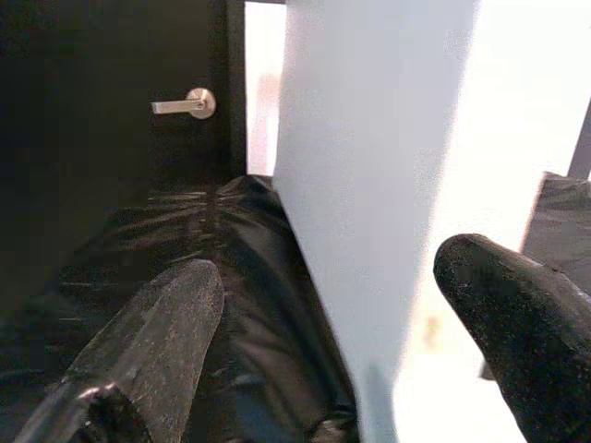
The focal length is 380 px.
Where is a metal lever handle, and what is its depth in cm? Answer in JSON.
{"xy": [185, 104], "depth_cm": 79.1}
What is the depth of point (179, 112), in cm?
80.1
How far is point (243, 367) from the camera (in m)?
0.238
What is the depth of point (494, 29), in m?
0.125
